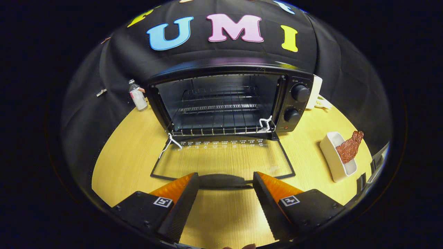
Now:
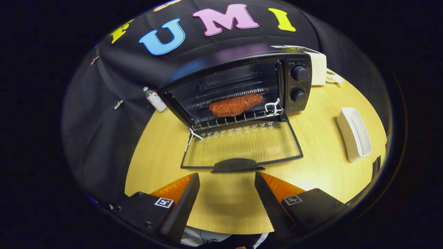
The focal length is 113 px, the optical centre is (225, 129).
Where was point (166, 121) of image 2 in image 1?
[142, 122]
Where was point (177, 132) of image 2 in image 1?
[152, 136]
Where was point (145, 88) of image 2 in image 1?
[131, 81]
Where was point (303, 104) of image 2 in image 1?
[293, 125]
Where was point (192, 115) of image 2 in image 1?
[174, 119]
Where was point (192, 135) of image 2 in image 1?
[170, 141]
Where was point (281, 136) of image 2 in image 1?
[268, 155]
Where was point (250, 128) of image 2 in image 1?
[238, 143]
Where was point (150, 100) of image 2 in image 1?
[132, 95]
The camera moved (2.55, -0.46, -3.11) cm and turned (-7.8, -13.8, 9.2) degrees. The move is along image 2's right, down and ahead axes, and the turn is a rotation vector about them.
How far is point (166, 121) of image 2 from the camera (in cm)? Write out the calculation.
In image 1: (142, 122)
Lens distortion: too large to triangulate
Depth: about 48.8 cm
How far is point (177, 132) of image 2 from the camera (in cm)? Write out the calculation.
In image 1: (152, 136)
Lens distortion: too large to triangulate
Depth: about 39.0 cm
